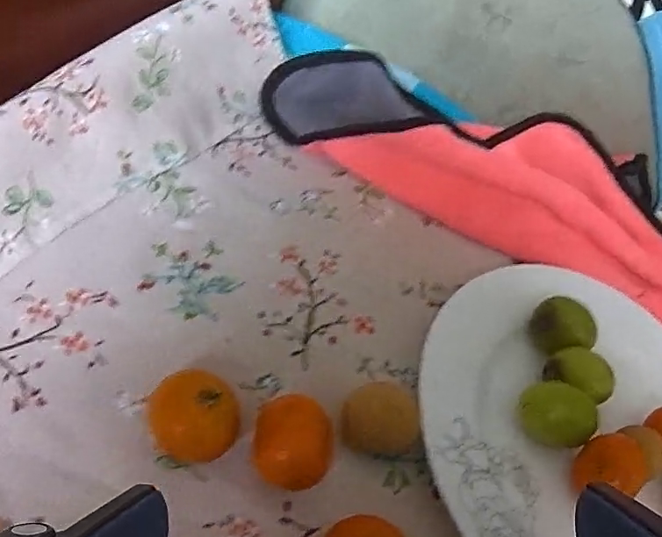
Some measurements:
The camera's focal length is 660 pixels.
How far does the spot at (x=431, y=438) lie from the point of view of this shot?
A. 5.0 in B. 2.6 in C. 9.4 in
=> C. 9.4 in
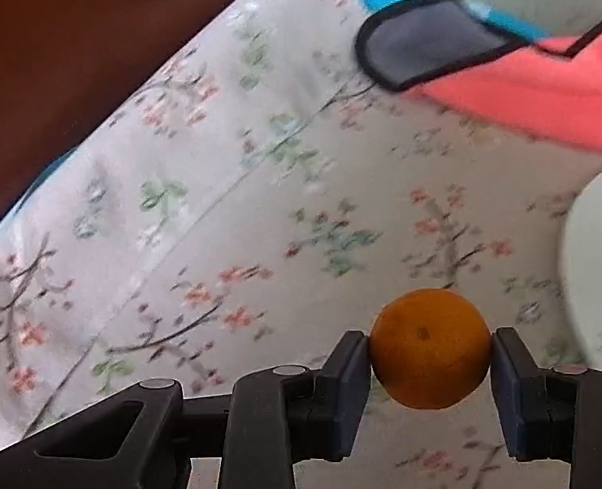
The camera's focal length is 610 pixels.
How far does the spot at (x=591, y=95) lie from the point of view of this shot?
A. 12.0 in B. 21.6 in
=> A. 12.0 in
